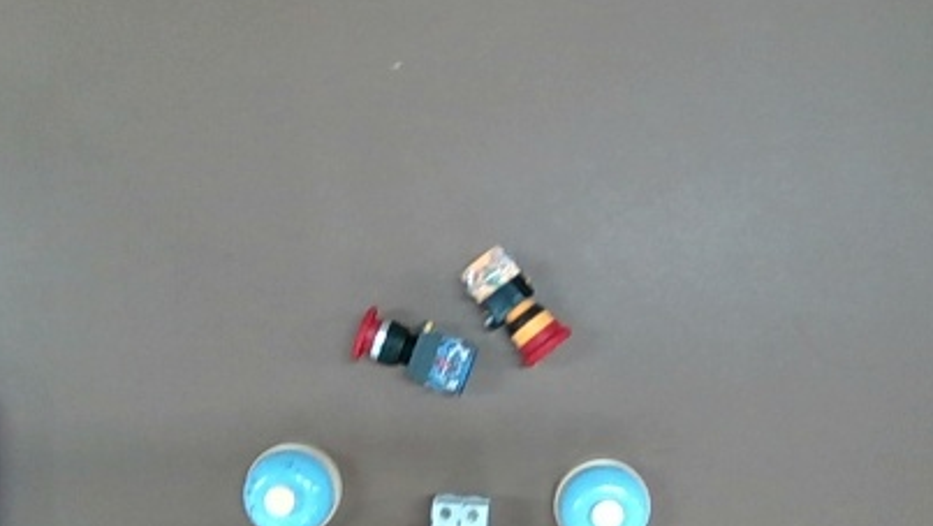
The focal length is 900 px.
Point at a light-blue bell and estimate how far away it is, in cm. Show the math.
Location: (295, 485)
Edge pixels: (244, 491), (341, 491)
Size in pixels = 341 - 244 = 97 px
Real size ≈ 6.2 cm
Depth = focal length · real size / size in pixels = 900 · 6.2 / 97 = 57.5 cm
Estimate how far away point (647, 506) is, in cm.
57.9
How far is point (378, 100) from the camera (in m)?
0.602
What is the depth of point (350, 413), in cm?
61.3
